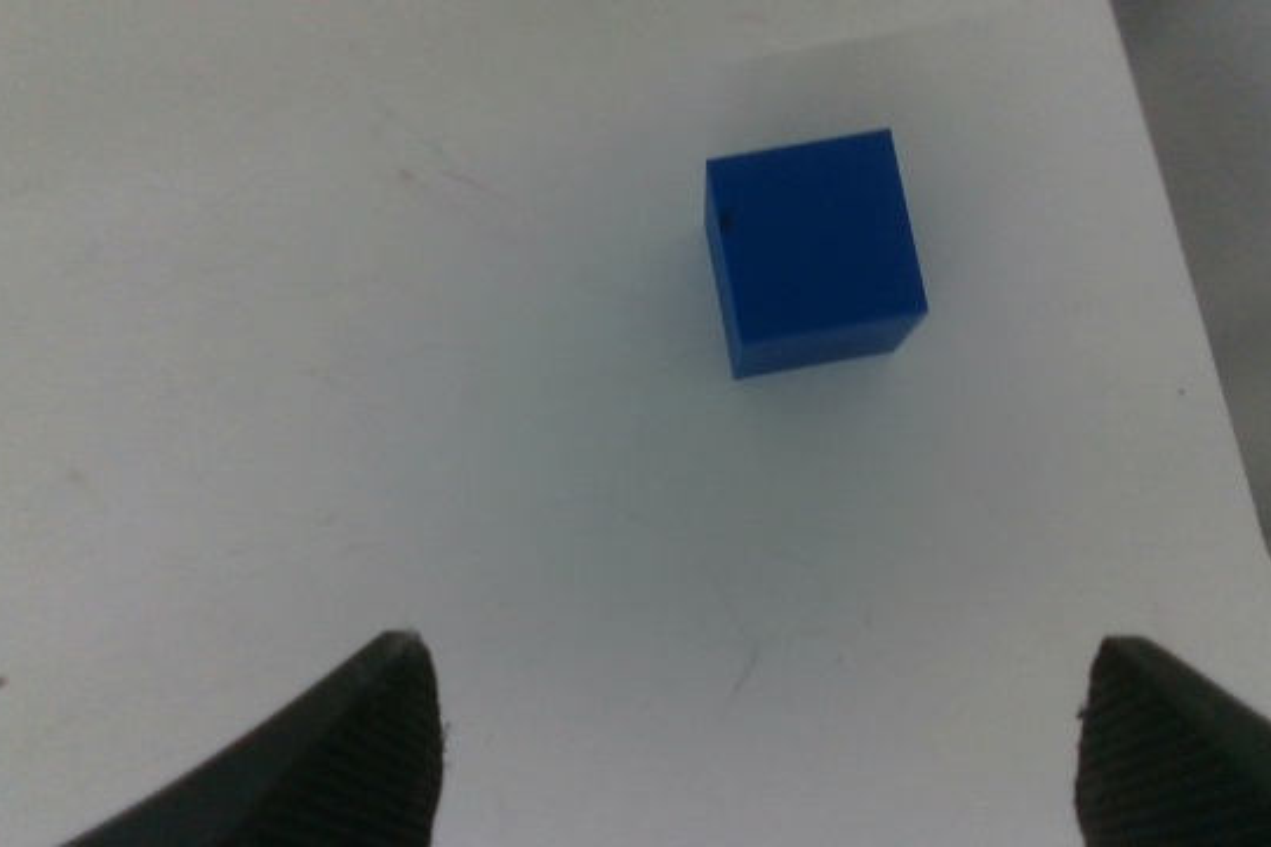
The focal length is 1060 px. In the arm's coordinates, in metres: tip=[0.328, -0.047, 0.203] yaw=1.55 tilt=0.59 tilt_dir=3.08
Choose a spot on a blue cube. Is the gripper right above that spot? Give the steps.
Blue cube: pixel (808, 219)
Going straight down, the gripper lands at: (710, 699)
Gap right in the picture ≈ 0.023 m
Gap up in the picture ≈ 0.118 m
Picture right, in the arm's axes = (cos(yaw), sin(yaw)) = (cos(1.55), sin(1.55)) = (0.021, 1.000)
Picture up, in the arm's axes = (-sin(yaw), cos(yaw)) = (-1.000, 0.021)
Move = gap right * picture right + gap up * picture up = 0.023 * (0.021, 1.000) + 0.118 * (-1.000, 0.021) = (-0.118, 0.025) m
Goal = tip + move = (0.328, -0.047) + (-0.118, 0.025) = (0.210, -0.022) m
Distance to move = sqrt((-0.118)^2 + 0.025^2) = 0.121 m
Lined up (within 0.02 m)? 0.121 >= 0.02, so no
